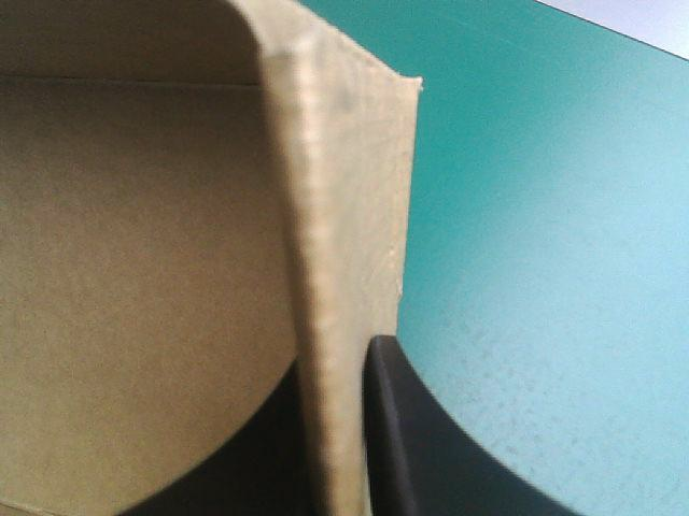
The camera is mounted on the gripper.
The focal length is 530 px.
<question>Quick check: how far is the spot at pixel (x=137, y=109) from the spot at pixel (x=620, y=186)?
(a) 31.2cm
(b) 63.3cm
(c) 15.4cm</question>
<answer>(a)</answer>
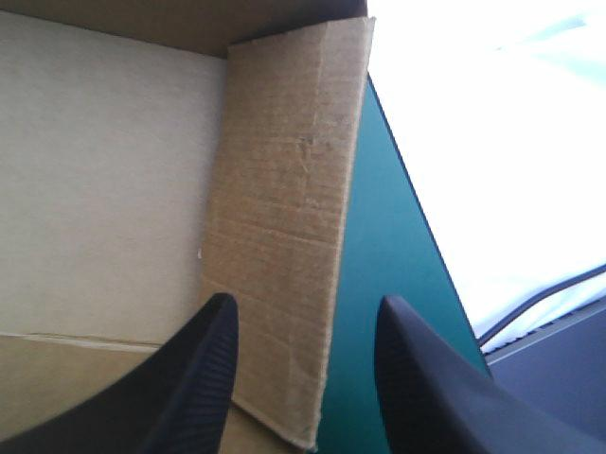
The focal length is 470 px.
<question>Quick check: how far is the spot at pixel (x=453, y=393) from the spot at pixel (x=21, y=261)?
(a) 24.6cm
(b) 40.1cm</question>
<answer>(a)</answer>
